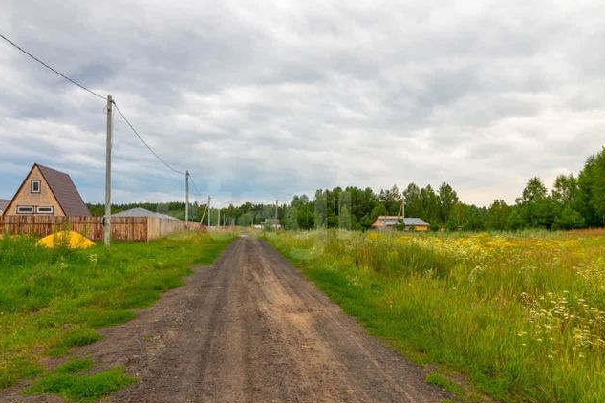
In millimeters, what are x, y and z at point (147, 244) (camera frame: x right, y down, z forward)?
(-10746, 3050, 23308)

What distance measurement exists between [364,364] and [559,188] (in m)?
80.2

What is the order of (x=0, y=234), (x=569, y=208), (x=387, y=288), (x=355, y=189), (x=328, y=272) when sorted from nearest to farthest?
(x=387, y=288) < (x=328, y=272) < (x=0, y=234) < (x=569, y=208) < (x=355, y=189)

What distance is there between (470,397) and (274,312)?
4.38 m

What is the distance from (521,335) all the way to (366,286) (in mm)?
5378

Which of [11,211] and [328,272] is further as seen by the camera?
[11,211]

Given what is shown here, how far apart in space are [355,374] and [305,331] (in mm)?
1960

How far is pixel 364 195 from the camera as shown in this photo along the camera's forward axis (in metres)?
80.4

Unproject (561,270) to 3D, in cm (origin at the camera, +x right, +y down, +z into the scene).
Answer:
(556, 157, 868)

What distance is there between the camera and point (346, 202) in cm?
5837

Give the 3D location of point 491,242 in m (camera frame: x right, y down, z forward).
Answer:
(6.72, 1.55, 14.14)

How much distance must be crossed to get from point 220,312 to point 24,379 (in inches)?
158

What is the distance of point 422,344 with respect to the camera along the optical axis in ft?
19.5

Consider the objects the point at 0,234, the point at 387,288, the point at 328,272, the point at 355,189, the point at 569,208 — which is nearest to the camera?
the point at 387,288

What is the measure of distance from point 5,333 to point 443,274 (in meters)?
10.5

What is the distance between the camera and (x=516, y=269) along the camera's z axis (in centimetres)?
916

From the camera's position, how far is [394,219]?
267 feet

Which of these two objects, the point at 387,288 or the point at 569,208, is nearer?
the point at 387,288

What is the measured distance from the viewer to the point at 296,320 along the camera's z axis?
290 inches

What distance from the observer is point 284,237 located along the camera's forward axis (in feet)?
135

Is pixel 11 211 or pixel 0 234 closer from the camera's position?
pixel 0 234

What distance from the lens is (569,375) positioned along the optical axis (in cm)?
423

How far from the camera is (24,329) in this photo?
5.66 m
